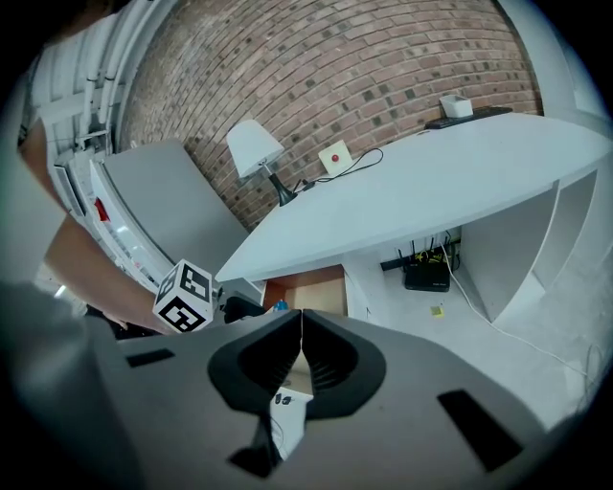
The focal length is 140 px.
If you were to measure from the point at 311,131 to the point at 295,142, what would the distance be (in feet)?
0.31

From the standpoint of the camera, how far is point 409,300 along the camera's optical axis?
67.2cm

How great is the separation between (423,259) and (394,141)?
2.320 feet

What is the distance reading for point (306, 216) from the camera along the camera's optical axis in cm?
34.5

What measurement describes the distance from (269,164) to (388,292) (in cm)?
102.1

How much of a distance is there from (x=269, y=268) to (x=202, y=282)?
0.11 m

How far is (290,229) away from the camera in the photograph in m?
0.34

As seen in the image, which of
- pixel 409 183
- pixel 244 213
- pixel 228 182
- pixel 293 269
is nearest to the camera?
pixel 409 183

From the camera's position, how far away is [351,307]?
0.897 feet

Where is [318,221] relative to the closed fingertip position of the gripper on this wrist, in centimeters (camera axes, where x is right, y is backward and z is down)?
(3.4, -17.7, -9.1)

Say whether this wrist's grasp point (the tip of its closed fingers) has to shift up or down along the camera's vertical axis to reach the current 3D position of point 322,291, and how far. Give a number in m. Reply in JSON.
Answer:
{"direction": "down", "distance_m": 0.110}

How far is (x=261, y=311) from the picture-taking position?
0.29 metres

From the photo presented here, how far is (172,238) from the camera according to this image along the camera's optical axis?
552 mm

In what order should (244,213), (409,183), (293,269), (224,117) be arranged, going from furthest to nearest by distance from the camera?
1. (244,213)
2. (224,117)
3. (293,269)
4. (409,183)

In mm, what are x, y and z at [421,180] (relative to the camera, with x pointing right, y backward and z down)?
(190, -187, -98)

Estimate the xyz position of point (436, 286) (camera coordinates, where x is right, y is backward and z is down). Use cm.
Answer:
(70.2, -59.7, 24.7)

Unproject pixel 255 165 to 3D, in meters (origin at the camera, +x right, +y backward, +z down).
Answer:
(-0.184, -0.488, -0.281)

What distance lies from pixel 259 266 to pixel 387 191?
27.2cm

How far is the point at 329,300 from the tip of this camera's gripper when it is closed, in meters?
0.34

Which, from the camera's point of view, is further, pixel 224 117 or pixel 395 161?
pixel 224 117

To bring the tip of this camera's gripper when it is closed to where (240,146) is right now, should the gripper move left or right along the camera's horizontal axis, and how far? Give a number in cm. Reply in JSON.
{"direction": "left", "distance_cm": 22.6}

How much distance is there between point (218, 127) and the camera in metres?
0.63

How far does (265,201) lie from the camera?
879 mm

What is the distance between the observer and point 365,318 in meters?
0.33

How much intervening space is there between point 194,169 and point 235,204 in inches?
13.87

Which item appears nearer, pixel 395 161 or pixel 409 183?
pixel 409 183

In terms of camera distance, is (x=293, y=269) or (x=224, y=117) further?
(x=224, y=117)
